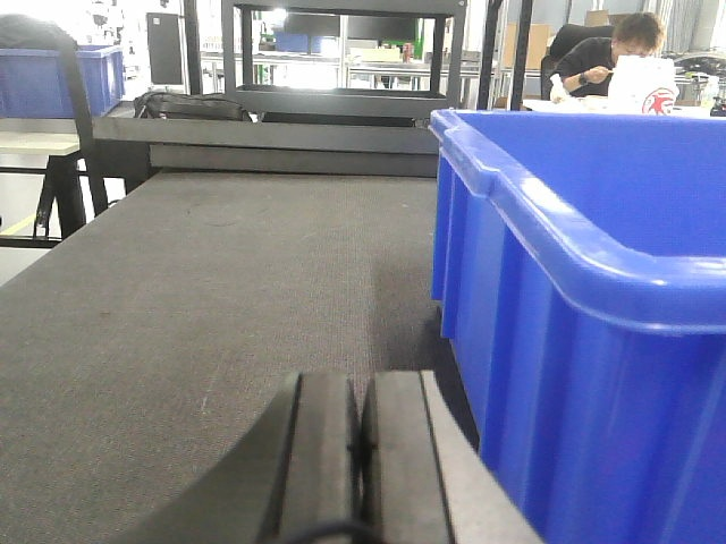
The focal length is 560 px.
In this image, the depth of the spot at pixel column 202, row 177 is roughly 933 mm.
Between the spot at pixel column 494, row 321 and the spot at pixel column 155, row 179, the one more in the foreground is the spot at pixel column 494, row 321.
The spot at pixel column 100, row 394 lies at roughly 378 mm from the camera.
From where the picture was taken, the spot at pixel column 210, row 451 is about 330 mm away.
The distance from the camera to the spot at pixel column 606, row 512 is 192 mm.
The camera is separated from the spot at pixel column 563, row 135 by 466 mm.
